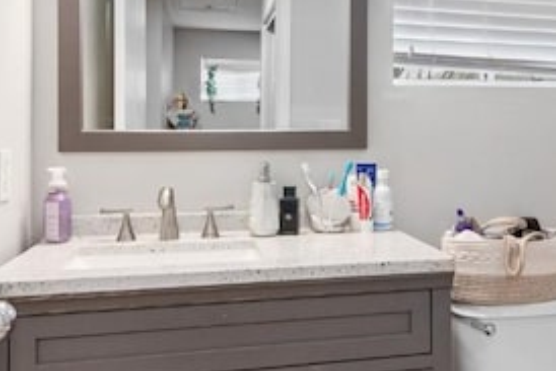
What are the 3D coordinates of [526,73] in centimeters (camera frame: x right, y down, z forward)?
(85, -38, 202)

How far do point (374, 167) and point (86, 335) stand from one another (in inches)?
36.0

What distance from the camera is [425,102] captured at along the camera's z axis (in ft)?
6.33

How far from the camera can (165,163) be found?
185 centimetres

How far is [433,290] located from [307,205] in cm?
55

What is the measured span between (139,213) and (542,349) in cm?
118

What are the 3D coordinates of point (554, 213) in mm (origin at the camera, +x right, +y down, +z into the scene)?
(928, 95, 2003)

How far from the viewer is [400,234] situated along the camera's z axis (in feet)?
5.84

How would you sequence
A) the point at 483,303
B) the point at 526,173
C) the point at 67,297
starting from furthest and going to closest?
the point at 526,173, the point at 483,303, the point at 67,297

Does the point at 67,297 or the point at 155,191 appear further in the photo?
the point at 155,191

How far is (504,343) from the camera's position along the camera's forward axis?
166 cm

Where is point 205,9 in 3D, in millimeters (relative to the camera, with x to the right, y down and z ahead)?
(-206, -523, 1843)

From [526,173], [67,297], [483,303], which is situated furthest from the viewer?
[526,173]

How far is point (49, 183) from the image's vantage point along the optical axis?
1.79 m

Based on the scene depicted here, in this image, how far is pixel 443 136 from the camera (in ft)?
6.38

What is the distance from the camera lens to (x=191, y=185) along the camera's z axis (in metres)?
1.86

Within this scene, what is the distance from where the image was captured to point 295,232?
1829mm

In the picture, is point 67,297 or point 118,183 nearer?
point 67,297

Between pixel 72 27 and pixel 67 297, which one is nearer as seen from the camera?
pixel 67 297

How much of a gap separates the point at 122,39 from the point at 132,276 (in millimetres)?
794

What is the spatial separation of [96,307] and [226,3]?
956 millimetres

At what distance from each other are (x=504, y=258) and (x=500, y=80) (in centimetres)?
67

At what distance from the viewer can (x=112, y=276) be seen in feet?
4.32
